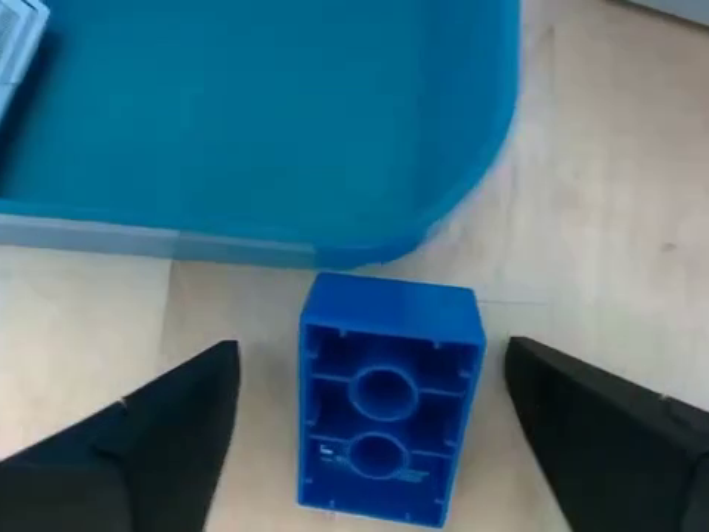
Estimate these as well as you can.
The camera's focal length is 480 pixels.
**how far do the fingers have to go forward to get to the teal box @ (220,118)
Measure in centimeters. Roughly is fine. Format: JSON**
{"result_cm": 4}

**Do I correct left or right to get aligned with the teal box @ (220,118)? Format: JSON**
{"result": "left"}

